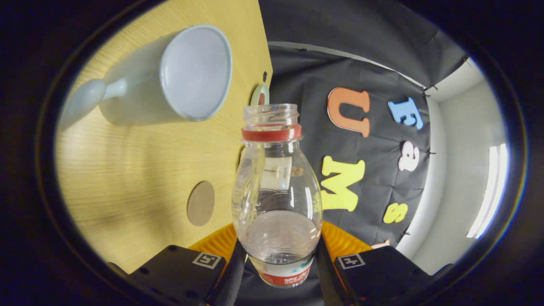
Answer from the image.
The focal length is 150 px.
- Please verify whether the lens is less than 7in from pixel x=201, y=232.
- No.
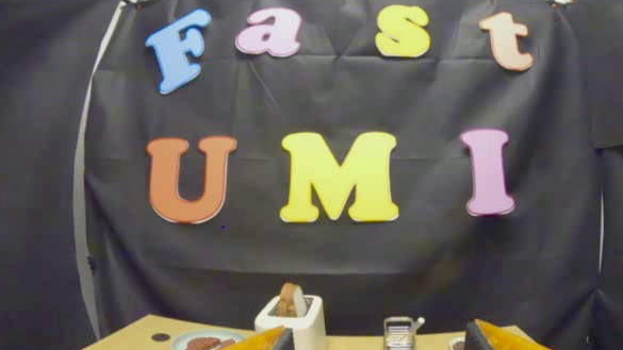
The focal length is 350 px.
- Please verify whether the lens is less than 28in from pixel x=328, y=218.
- No.
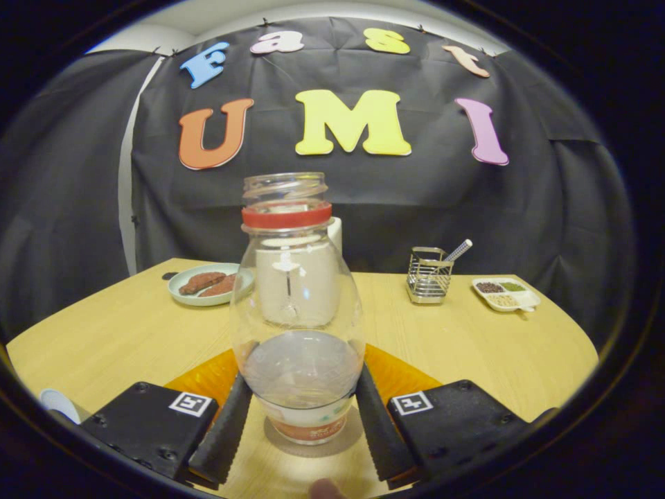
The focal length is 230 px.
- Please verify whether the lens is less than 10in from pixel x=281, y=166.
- No.
